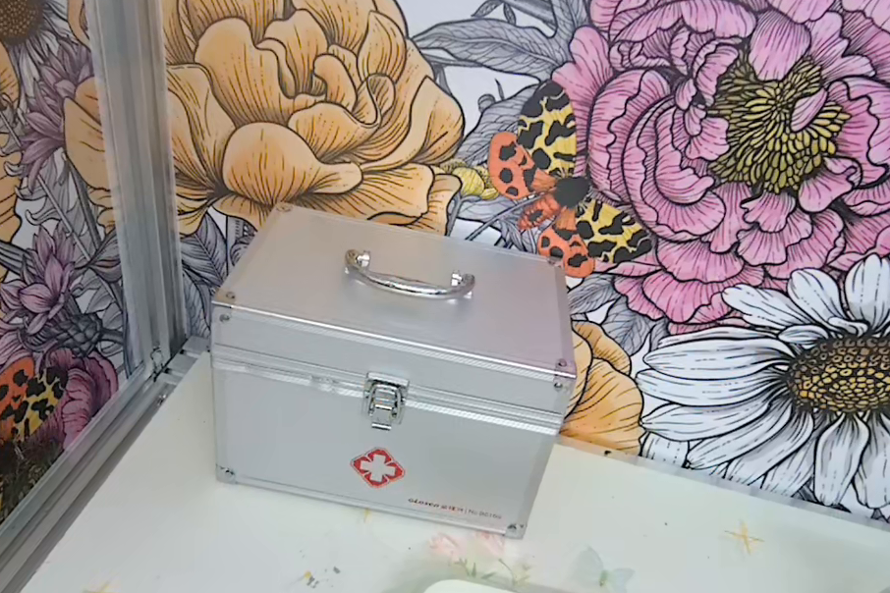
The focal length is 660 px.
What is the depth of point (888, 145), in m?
0.47
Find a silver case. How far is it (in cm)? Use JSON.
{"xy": [319, 337], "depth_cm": 44.8}
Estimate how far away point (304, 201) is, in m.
0.59
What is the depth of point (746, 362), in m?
0.59
